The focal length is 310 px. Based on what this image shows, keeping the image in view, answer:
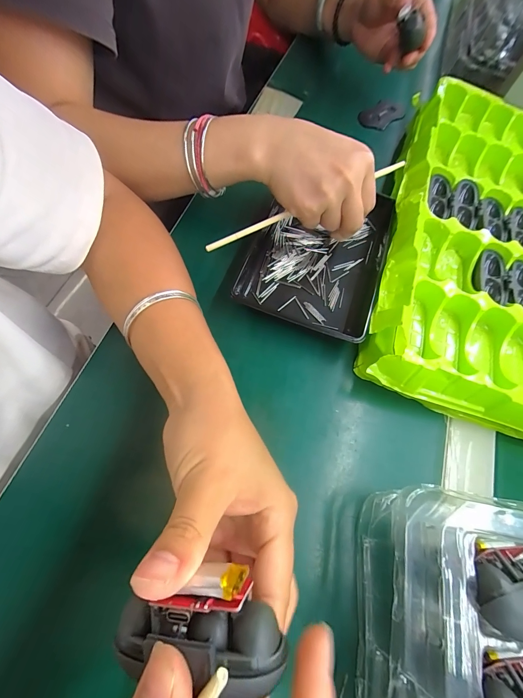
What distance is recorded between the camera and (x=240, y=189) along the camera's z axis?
0.298m

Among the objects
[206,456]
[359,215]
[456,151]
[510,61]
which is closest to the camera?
[206,456]

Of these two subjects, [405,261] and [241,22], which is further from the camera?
[241,22]

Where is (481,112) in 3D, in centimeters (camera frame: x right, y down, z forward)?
(28.0, -30.1, 39.1)

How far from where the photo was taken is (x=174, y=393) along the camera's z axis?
0.186 metres

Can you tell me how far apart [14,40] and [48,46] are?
2.5cm

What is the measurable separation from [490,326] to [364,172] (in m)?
0.172

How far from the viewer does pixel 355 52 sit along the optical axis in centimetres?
45.0

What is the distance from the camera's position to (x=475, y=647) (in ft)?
0.462

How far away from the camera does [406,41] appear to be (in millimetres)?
350

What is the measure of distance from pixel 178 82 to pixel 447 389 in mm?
450

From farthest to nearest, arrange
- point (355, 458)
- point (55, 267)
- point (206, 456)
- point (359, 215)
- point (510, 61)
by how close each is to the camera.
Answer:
1. point (510, 61)
2. point (359, 215)
3. point (355, 458)
4. point (55, 267)
5. point (206, 456)

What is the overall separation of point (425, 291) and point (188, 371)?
0.209m

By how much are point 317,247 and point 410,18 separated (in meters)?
0.261

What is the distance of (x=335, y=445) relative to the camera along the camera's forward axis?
24.7cm

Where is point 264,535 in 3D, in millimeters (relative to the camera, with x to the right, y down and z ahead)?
(1, 85, 141)

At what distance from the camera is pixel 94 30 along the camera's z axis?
0.247 m

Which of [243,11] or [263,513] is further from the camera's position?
[243,11]

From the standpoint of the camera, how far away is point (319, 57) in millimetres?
483

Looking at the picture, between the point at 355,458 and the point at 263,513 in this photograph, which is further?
the point at 355,458

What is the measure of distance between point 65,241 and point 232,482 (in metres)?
0.189

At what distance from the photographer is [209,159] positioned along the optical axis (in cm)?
26.6

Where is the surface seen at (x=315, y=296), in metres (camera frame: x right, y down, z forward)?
(0.052, -0.051, 0.301)
